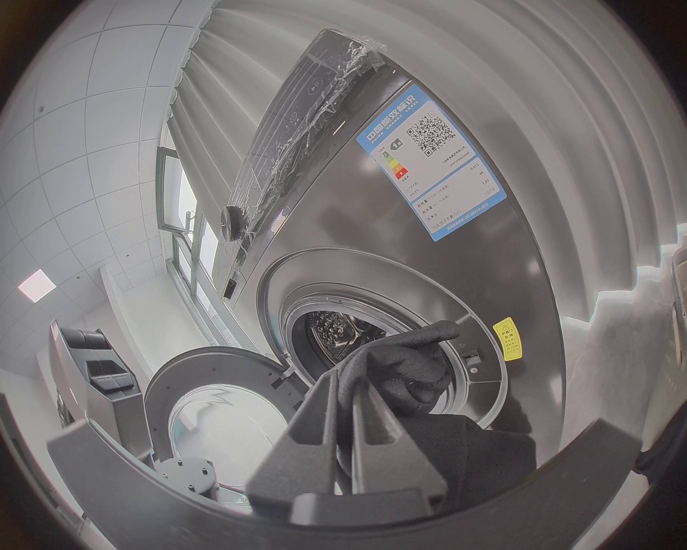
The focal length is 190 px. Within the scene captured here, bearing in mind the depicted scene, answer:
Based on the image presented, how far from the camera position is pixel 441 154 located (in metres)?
0.110

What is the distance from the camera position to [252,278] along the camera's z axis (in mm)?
317

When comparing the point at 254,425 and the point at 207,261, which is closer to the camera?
the point at 254,425

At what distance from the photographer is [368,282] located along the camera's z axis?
0.200m

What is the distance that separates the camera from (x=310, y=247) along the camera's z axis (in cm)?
21.5

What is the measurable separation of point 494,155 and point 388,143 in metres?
0.079

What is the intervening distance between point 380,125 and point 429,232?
9.5cm

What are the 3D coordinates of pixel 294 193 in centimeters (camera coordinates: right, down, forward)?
(-5.4, -8.8, 18.9)

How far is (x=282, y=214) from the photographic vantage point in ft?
0.692

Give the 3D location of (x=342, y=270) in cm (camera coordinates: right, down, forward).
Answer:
(-0.1, -0.5, 21.0)

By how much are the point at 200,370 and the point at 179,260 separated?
384.1 cm

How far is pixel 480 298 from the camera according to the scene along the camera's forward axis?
0.138m

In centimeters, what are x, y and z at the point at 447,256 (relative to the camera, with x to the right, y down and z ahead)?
(8.5, -1.4, 14.0)

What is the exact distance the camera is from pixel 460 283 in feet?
0.469

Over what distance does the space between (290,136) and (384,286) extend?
18.1 centimetres

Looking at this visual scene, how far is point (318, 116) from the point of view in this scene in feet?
0.429

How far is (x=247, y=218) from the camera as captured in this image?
242 millimetres

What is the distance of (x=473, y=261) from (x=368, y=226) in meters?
0.095

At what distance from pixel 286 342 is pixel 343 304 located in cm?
21.0

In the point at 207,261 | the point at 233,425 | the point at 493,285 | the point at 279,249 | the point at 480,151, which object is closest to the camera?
the point at 480,151

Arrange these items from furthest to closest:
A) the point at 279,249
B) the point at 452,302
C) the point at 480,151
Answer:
the point at 279,249
the point at 452,302
the point at 480,151

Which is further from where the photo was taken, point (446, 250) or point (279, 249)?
point (279, 249)

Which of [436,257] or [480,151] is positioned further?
[436,257]
